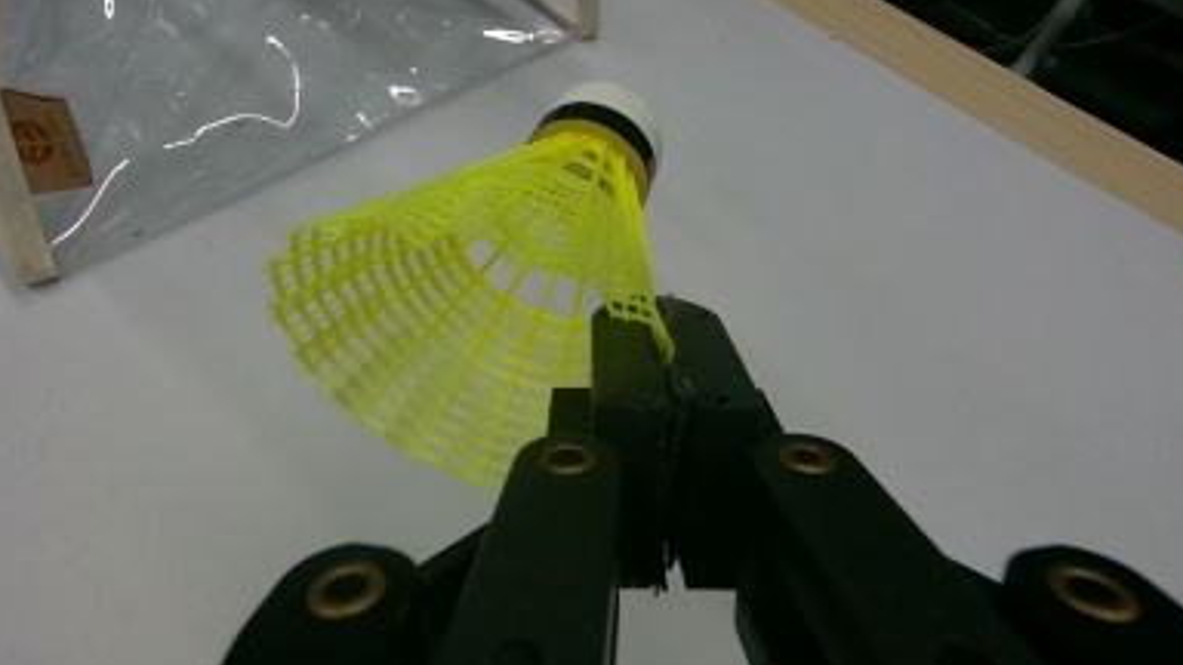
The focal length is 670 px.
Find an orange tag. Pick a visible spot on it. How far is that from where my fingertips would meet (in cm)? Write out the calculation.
Where the fingertips would meet: pixel (646, 352), depth ~ 11.2 cm
Orange tag: pixel (44, 127), depth ~ 20.5 cm
Forward = object depth - fingertip depth = 20.5 - 11.2 = 9.3 cm
Right of the fingertips ~ -17.8 cm
Down from the fingertips ~ -6.4 cm
Straight-line distance = sqrt(forward**2 + right**2 + down**2) = sqrt(9.3**2 + (-17.8)**2 + (-6.4)**2) = 21.1 cm
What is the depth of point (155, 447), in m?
0.19
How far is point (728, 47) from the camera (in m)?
0.33
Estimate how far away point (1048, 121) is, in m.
0.36
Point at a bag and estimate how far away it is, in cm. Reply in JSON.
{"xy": [164, 69], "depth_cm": 27.9}
